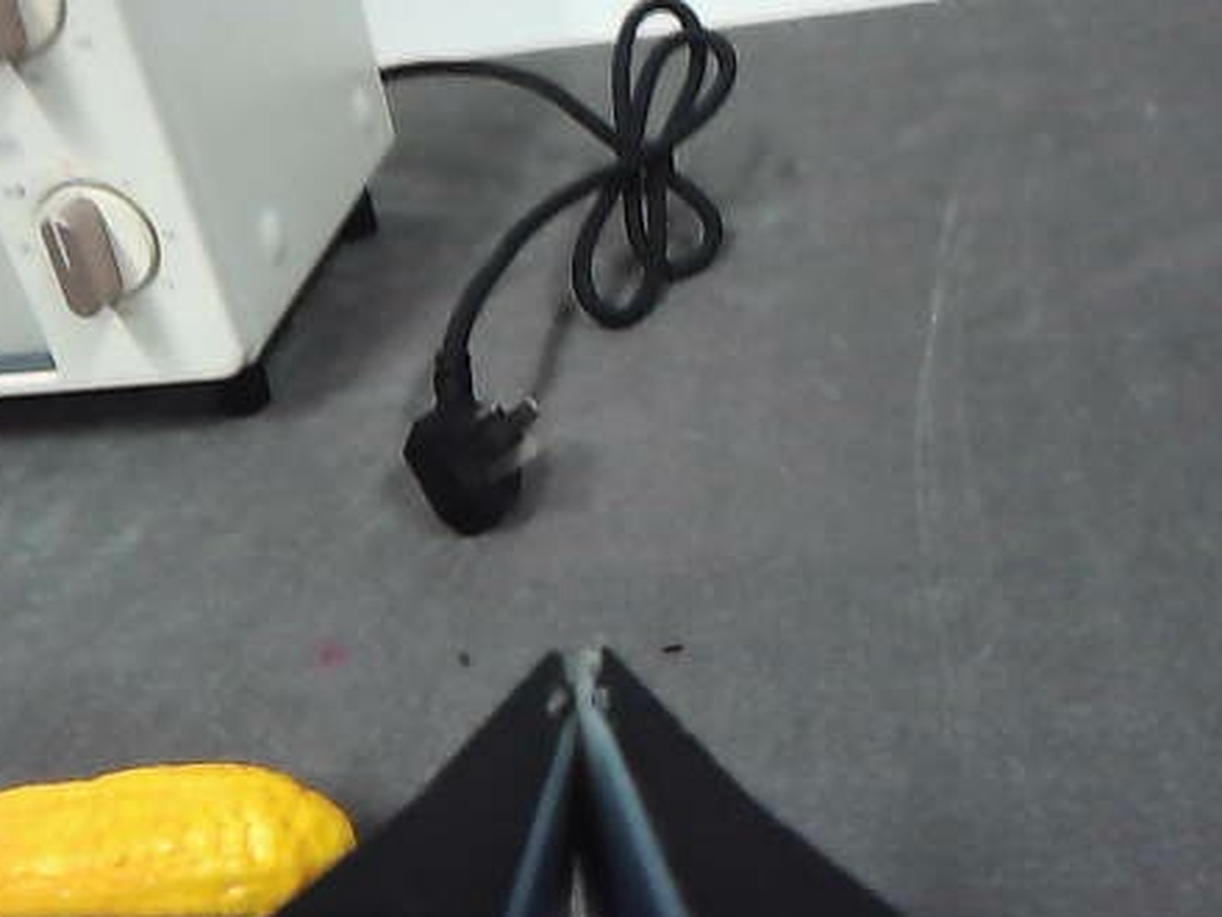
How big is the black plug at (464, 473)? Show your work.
Actual span ≈ 3.7 cm
Edge pixels: (457, 531), (474, 401)
Span in the image = √((474 - 457)² + (531 - 401)²) = 131 px
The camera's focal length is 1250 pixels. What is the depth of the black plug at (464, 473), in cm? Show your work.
Depth = focal length × actual span / span in the image = 1250 × 3.7 / 131 = 35.3 cm
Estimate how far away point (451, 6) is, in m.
0.75
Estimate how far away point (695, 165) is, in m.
0.56
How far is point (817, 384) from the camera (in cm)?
39.5
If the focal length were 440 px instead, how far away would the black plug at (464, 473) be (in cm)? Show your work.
Depth = focal length × actual span / span in the image = 440 × 3.7 / 131 = 12.4 cm
